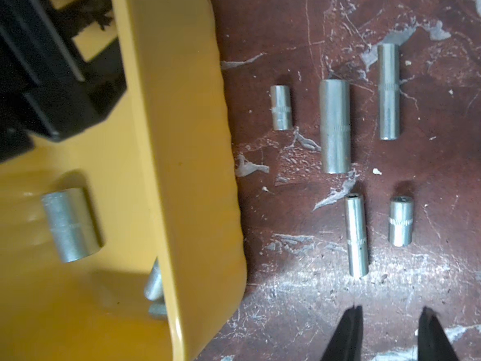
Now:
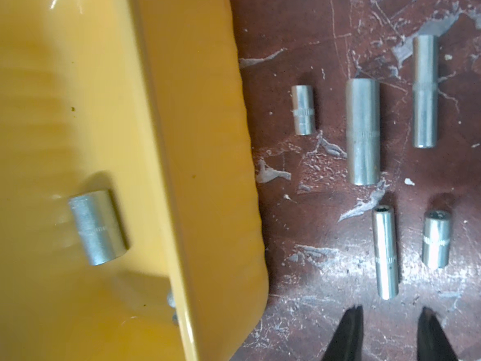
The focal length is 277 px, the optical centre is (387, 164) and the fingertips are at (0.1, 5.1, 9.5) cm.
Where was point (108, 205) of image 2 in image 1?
[82, 203]
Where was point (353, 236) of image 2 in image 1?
[327, 223]
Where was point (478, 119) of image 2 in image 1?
[434, 115]
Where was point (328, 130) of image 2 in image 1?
[304, 126]
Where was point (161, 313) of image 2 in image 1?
[136, 309]
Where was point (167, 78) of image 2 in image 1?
[158, 76]
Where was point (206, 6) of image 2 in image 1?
[193, 14]
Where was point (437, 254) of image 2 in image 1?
[401, 233]
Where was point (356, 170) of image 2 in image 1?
[329, 160]
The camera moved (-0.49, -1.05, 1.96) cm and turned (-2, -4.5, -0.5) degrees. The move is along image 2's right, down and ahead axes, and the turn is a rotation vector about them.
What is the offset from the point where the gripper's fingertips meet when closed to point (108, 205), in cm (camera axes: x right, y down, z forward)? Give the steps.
Match in image 1: (82, 203)
Lens distortion: small
Corrected for the turn = (82, 203) rotated by (2, 4.5, 0.5) degrees = (127, 188)
Disparity in x = 127 - 108 = 19 px
Pixels from centre = 127 - 387 = -260 px
Depth = (focal length * move right - pixels from centre * move ahead) / disparity = (277 * (-0.49) - (-260) * 1.96) / 19 = (-135.73 - (-509.6)) / 19 = 373.87 / 19 = 19.7 cm
Right of the camera ≈ -19.9 cm
Down from the camera ≈ 2.7 cm
Offset = (right, down, depth) - fingertips = (-19.9, 2.7, 19.7) - (0.1, 5.1, 9.5) = (-20.0, -2.4, 10.2) cm
Between the fingers? no
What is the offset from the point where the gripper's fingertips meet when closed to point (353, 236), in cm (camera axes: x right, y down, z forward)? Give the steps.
Match in image 1: (327, 223)
Lens distortion: small
Corrected for the turn = (327, 223) rotated by (2, 4.5, 0.5) degrees = (349, 212)
Disparity in y = 212 - 236 = -24 px
Pixels from centre = 212 - 164 = 48 px
Depth = (focal length * move down - pixels from centre * move ahead) / disparity = (277 * (-1.05) - 48 * 1.96) / (-24) = (-290.85 - 94.08) / (-24) = -384.93 / (-24) = 16.0 cm
Right of the camera ≈ -1.9 cm
Down from the camera ≈ 3.9 cm
Offset = (right, down, depth) - fingertips = (-1.9, 3.9, 16.0) - (0.1, 5.1, 9.5) = (-2.0, -1.2, 6.5) cm
Between the fingers? no
